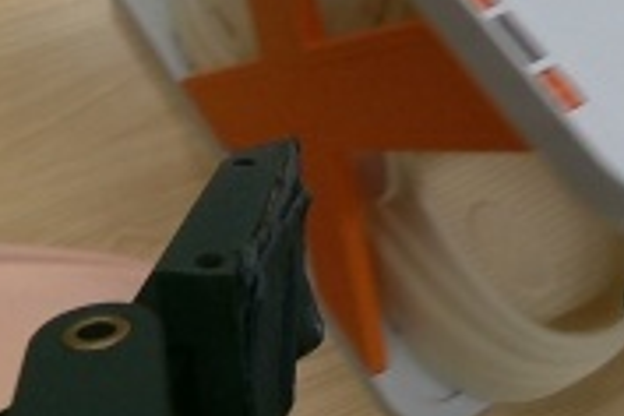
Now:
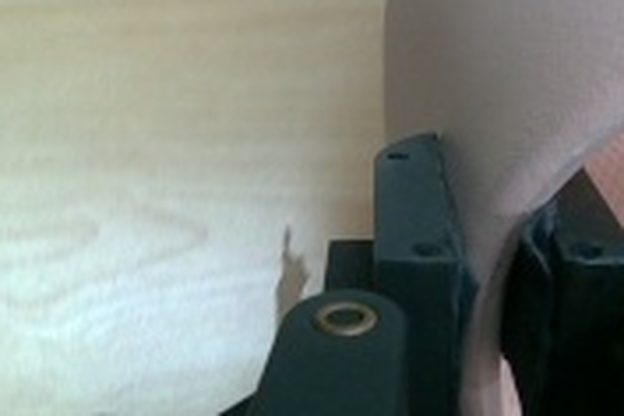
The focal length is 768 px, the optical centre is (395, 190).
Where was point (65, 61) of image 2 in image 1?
out of view
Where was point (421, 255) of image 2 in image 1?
on the gripper
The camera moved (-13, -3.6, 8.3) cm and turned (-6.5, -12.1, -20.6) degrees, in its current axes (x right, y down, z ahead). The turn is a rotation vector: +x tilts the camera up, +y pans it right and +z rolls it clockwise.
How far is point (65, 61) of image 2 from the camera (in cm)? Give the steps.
In image 1: out of view, so can't triangulate
Depth ≈ 19.1 cm
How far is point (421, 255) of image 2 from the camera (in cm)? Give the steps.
In image 1: it moves with the camera, so can't triangulate
Depth ≈ 8.1 cm
